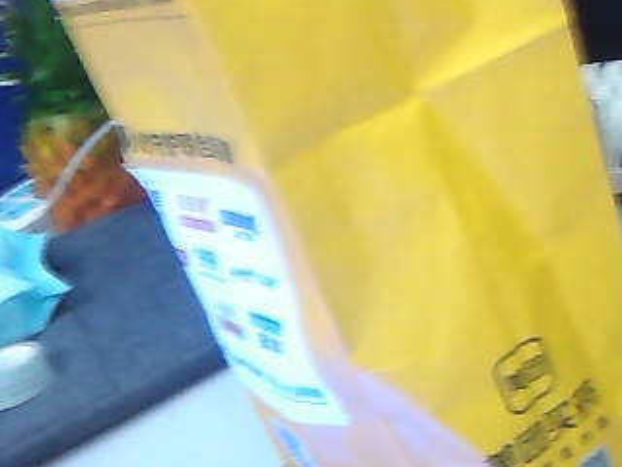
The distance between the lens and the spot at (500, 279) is 0.253 meters.
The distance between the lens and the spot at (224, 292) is 0.294 meters.
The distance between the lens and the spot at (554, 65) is 0.244 meters.
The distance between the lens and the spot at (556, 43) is 0.243 meters.
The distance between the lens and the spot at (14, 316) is 0.627 meters.
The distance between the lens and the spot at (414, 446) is 0.260 meters.
